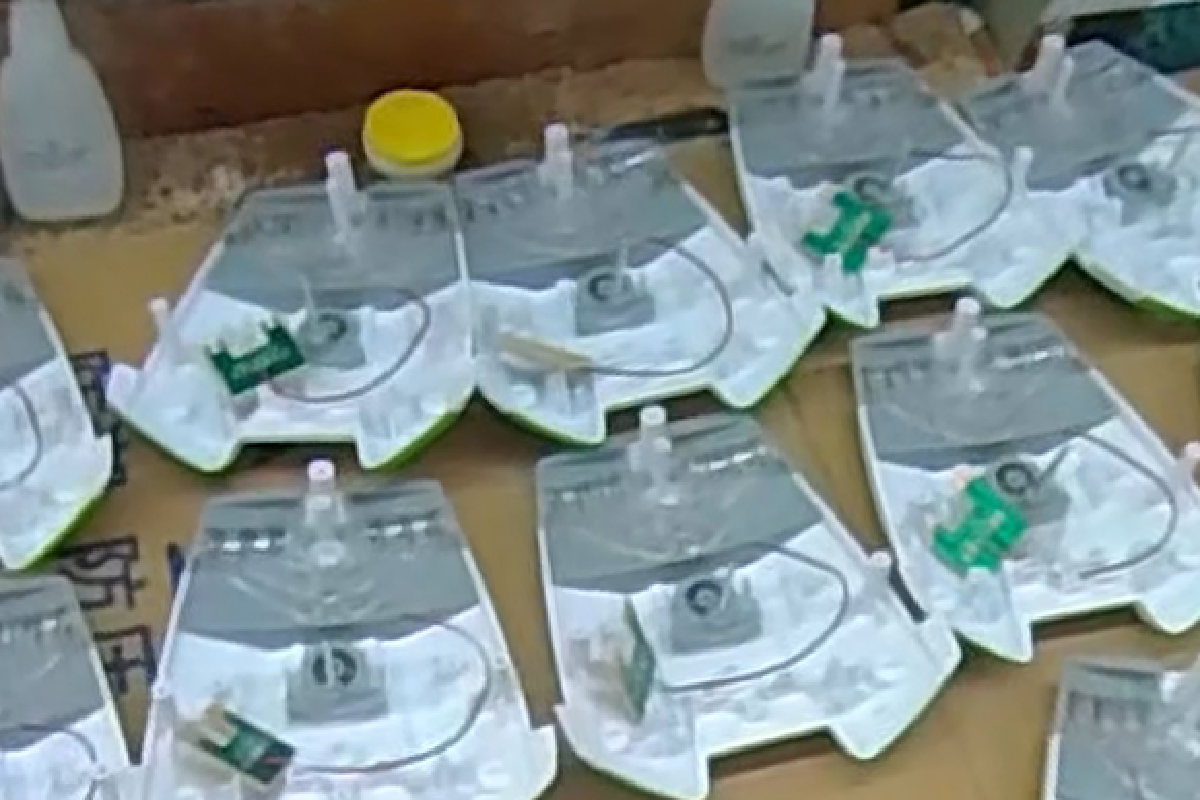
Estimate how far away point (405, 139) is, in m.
0.509
